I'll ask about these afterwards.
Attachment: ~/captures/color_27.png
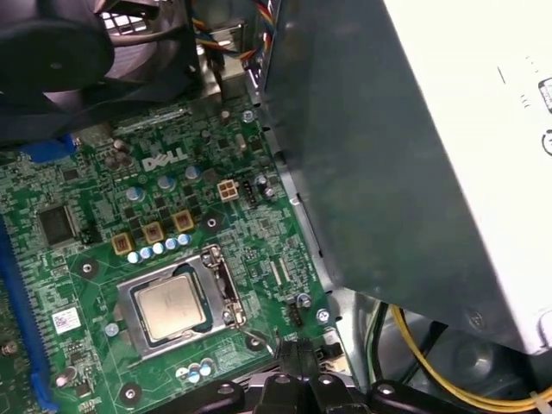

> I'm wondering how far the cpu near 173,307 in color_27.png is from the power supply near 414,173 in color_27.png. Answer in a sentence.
Measured point to point, the power supply near 414,173 in color_27.png and the cpu near 173,307 in color_27.png are 15.4 centimetres apart.
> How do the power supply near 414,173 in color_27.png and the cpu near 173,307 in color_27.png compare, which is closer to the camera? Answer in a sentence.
Between the power supply near 414,173 in color_27.png and the cpu near 173,307 in color_27.png, the one that comes first in depth is the power supply.
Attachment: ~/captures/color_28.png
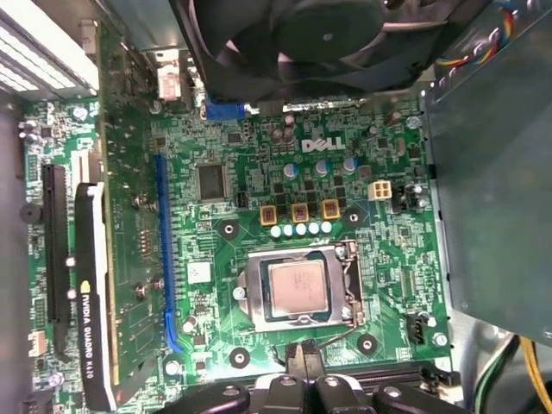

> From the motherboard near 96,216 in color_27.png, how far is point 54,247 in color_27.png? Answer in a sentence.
From the motherboard near 96,216 in color_27.png to point 54,247 in color_27.png it is 2.8 centimetres.
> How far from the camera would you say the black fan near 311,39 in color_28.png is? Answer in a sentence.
The black fan near 311,39 in color_28.png is at a depth of 11.4 centimetres.
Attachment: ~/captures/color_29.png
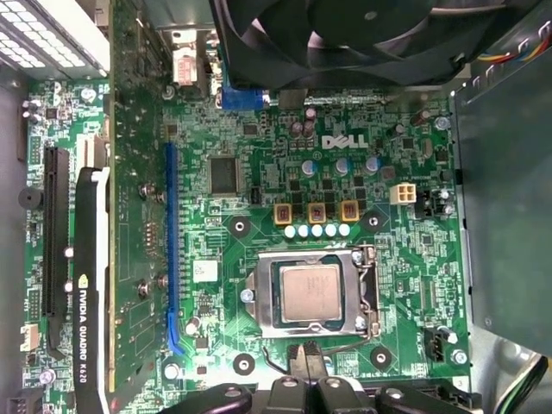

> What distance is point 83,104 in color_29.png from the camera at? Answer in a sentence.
In camera coordinates, point 83,104 in color_29.png has a depth of 19.4 centimetres.
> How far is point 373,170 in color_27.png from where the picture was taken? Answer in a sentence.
Along the camera's viewing axis, point 373,170 in color_27.png is 11.2 centimetres out.
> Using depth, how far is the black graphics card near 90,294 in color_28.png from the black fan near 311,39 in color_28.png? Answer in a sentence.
Going straight from the black graphics card near 90,294 in color_28.png to the black fan near 311,39 in color_28.png covers 12.3 centimetres.
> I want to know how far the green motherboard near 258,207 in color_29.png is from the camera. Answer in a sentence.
Relative to the camera, the green motherboard near 258,207 in color_29.png sits at a depth of 19.2 centimetres.
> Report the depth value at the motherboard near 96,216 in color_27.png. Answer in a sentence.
The motherboard near 96,216 in color_27.png is at a depth of 19.9 centimetres.
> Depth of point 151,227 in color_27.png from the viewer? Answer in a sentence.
The scene depth at point 151,227 in color_27.png is 19.6 centimetres.
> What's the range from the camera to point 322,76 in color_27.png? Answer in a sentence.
Point 322,76 in color_27.png appears at a camera distance of 12.3 centimetres.
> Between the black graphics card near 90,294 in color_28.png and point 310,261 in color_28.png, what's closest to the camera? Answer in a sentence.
Comparing the black graphics card near 90,294 in color_28.png with point 310,261 in color_28.png, the nearer to the camera is the black graphics card near 90,294 in color_28.png.
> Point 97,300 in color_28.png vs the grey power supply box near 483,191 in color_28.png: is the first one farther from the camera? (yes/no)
No
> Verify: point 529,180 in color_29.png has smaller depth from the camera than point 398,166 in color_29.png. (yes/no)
Yes
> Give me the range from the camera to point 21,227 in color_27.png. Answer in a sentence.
Point 21,227 in color_27.png sits 19.3 centimetres from the camera.
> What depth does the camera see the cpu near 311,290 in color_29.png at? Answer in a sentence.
The distance from the camera to the cpu near 311,290 in color_29.png comes out to 18.3 centimetres.
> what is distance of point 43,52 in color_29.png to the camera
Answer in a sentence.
Looking through the camera, point 43,52 in color_29.png is about 17.0 centimetres away.
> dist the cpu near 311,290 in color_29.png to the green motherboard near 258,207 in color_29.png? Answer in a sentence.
The direct distance between the cpu near 311,290 in color_29.png and the green motherboard near 258,207 in color_29.png works out to 5.4 centimetres.
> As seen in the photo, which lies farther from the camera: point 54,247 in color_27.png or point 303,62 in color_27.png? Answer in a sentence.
In terms of distance to the camera, between point 54,247 in color_27.png and point 303,62 in color_27.png the larger belongs to point 54,247 in color_27.png.
